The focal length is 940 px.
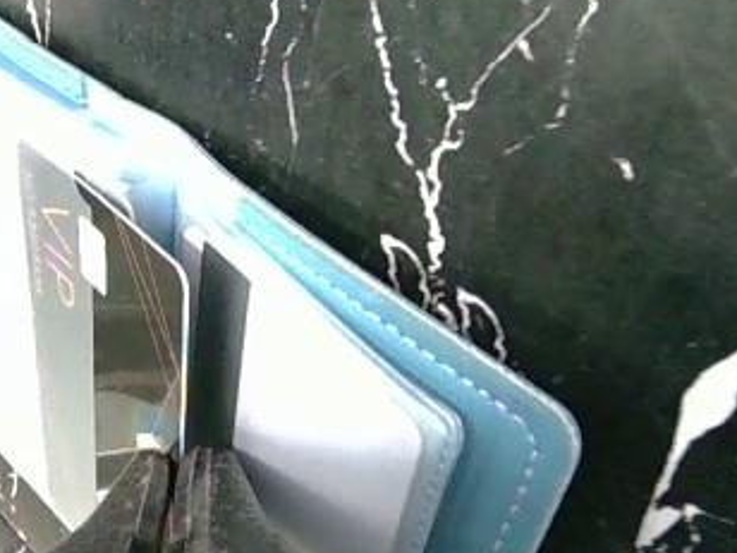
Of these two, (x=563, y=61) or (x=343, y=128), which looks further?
(x=343, y=128)

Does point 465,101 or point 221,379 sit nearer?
point 465,101

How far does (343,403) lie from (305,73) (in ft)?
0.14

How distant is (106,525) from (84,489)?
0.280ft

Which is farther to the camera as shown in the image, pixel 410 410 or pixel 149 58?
pixel 149 58

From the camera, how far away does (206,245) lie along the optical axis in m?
0.13

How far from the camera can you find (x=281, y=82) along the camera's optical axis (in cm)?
13.1

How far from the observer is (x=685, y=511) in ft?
0.36

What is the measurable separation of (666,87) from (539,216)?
0.02 metres

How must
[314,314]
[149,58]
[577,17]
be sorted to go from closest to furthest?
[577,17]
[314,314]
[149,58]

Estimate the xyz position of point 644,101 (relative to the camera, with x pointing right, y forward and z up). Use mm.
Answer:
(27, 99, 17)

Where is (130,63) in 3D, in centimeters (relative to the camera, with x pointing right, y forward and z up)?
(-3.9, 15.2, 3.5)

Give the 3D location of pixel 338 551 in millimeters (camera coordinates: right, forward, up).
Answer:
(-4, 127, -38)

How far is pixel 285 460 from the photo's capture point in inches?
5.18

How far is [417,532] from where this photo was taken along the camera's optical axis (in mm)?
118

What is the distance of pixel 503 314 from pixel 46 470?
11.8 centimetres

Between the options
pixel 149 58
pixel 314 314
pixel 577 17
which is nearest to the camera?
pixel 577 17

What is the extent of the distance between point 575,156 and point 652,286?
16 mm

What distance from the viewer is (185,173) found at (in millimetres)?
141

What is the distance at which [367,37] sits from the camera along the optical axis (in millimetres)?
119

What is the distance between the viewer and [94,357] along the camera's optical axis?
16.0 centimetres

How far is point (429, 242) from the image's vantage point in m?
0.12

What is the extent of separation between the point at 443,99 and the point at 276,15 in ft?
0.09
